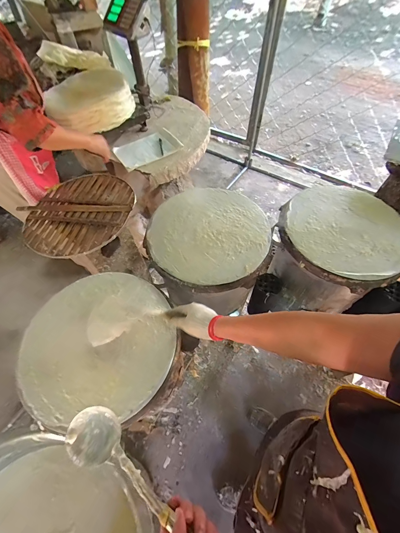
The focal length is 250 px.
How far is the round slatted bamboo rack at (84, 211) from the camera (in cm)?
90.2
